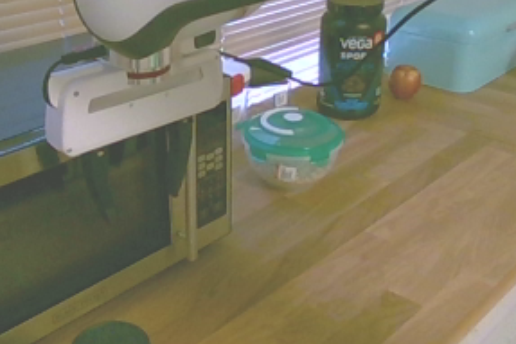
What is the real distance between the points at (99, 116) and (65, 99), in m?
0.043
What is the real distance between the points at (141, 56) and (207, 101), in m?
0.231
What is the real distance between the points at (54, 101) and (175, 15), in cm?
20.3
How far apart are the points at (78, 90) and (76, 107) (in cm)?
1.6
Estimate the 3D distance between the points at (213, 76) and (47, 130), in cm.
18.5
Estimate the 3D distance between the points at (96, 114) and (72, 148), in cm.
3.9
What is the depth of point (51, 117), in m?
0.669
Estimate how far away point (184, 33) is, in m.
0.545
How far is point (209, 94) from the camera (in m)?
0.767
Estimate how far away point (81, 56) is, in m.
0.660
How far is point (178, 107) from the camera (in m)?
0.744
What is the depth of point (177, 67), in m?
0.718
